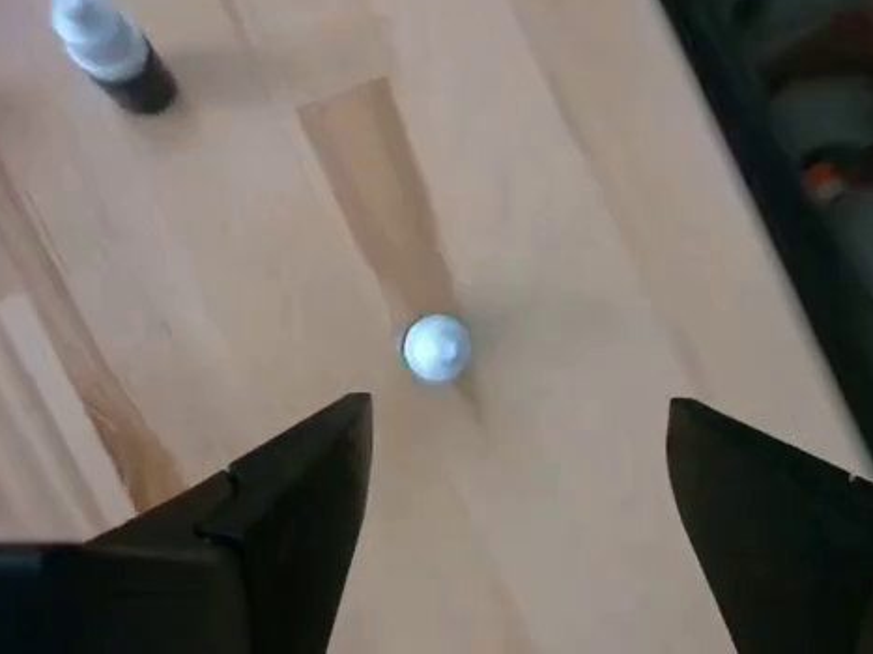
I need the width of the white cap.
19 mm
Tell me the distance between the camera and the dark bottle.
149 mm
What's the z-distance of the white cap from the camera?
159 mm
